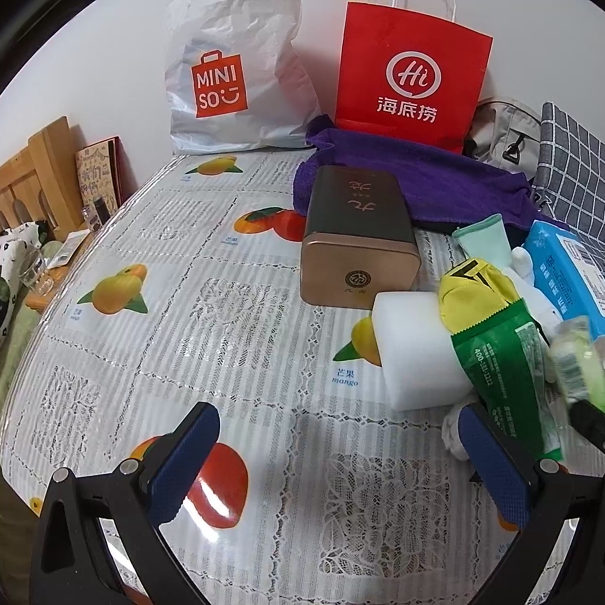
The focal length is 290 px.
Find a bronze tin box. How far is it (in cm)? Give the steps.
Position in the image: (358, 232)
Endpoints: (303, 233), (416, 244)
Size in pixels = √((416 - 303)² + (244 - 233)²) = 114 px
Real size ≈ 7.6 cm
Depth = focal length × real size / size in pixels = 290 × 7.6 / 114 = 19.3 cm
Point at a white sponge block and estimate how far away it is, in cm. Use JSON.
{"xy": [414, 349], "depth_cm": 16.7}
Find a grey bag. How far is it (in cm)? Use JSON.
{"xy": [507, 130], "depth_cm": 36.1}
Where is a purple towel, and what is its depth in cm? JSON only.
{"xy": [414, 171], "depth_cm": 38.2}
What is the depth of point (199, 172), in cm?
33.2
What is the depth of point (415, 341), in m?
0.171
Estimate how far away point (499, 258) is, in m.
0.253
